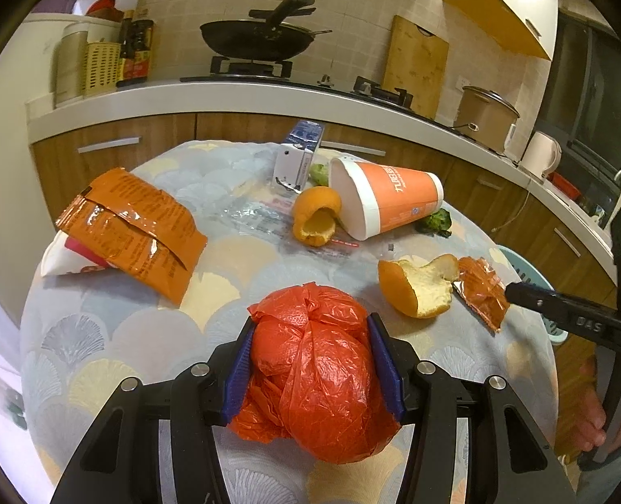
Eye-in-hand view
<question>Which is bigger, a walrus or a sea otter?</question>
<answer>A walrus is much bigger than a sea otter.</answer>
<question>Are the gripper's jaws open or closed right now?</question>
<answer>The jaws are open, with a wide gap between them.</answer>
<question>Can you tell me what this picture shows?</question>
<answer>A robot gripper reaches over a kitchen table scattered with orange peels, crumpled wrappers, a paper cup and a bundled plastic bag, with a stove and counter behind it.</answer>
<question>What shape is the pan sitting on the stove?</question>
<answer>The pan is round with sloping sides.</answer>
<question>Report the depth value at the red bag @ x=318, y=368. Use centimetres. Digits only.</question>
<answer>9</answer>
